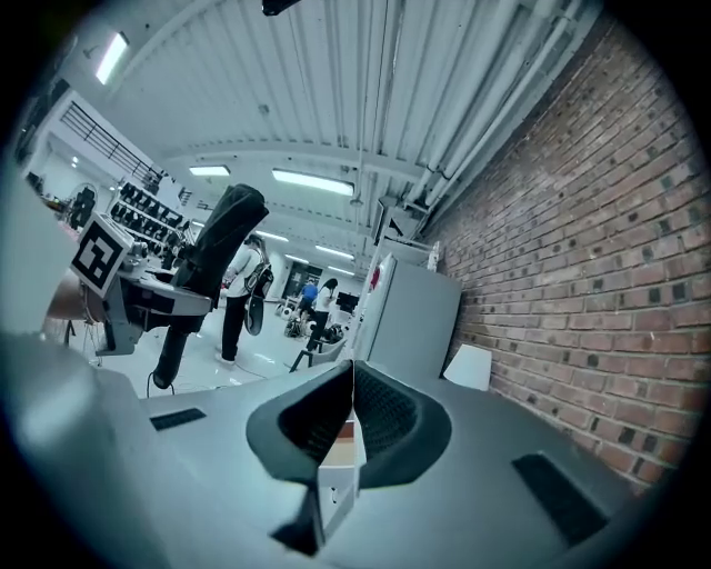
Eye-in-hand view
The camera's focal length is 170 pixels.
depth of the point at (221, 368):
1.45 m
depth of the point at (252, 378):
1.54 m
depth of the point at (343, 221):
3.45 m
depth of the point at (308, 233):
4.10 m
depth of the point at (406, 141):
1.40 m
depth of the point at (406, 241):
1.60 m
